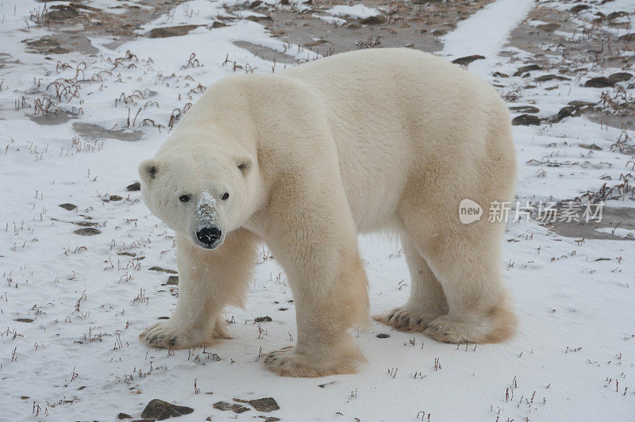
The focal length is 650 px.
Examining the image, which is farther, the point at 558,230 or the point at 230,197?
the point at 558,230

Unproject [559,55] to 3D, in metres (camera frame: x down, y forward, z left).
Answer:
(-3.53, 14.82, -5.52)

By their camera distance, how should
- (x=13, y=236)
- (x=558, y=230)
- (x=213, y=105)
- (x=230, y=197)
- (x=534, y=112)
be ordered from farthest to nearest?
1. (x=534, y=112)
2. (x=558, y=230)
3. (x=13, y=236)
4. (x=213, y=105)
5. (x=230, y=197)

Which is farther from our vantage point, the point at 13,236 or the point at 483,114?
the point at 13,236

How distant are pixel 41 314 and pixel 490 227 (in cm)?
344

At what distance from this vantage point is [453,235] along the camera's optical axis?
15.4 ft

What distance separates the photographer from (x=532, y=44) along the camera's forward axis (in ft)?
51.7

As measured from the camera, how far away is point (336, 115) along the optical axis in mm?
4578

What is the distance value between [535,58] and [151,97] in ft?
28.5

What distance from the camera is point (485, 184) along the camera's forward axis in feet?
15.6

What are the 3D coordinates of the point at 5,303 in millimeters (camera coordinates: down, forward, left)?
(717, 5051, 2422)

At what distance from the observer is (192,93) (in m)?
11.1

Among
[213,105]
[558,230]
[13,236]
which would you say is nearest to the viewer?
[213,105]

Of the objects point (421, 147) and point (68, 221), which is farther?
point (68, 221)

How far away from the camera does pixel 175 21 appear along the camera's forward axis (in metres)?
15.2

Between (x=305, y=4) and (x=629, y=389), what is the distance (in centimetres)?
1610

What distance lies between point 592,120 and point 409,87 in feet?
24.2

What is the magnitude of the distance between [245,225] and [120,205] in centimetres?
373

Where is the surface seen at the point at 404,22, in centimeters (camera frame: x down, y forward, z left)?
(-498, 1720, -230)

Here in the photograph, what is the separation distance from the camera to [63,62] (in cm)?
1175

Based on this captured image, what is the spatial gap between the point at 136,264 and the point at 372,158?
2.67m

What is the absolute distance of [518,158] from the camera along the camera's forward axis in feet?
30.9

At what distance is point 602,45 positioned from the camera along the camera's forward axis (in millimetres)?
15172
